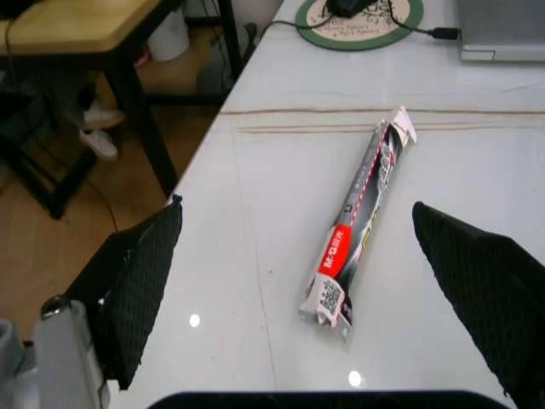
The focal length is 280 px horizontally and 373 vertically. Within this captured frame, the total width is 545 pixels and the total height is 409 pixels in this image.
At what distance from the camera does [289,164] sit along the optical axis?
313mm

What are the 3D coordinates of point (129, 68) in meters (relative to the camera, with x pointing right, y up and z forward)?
(-0.400, 0.288, 0.778)

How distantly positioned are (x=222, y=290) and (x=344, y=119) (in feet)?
0.694

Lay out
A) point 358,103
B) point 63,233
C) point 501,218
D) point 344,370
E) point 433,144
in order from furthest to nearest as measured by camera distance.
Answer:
point 63,233, point 358,103, point 433,144, point 501,218, point 344,370

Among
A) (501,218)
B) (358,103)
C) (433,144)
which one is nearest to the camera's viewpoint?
(501,218)

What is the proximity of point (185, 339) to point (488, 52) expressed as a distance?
1.391 feet

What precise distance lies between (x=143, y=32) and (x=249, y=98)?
1.998 feet

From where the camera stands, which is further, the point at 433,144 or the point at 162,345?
the point at 433,144

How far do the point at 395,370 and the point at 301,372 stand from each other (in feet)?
0.217

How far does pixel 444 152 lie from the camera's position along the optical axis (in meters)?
0.285

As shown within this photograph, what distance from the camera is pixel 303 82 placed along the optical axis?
0.394m

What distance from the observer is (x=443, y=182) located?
0.266 metres

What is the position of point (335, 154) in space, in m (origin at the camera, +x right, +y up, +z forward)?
(0.073, 0.042, 0.309)

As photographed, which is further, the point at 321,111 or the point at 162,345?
the point at 321,111

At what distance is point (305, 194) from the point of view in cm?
28.7

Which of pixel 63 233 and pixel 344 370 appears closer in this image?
pixel 344 370

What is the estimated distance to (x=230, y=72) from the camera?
1.824 meters

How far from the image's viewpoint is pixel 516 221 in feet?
0.764

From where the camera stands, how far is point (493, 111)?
0.997 feet

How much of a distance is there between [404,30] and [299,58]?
16.4 cm

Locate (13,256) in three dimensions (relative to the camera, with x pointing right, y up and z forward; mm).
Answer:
(-1338, -203, 1421)

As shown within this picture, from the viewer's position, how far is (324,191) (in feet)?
0.933

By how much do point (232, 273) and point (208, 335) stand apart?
0.046m
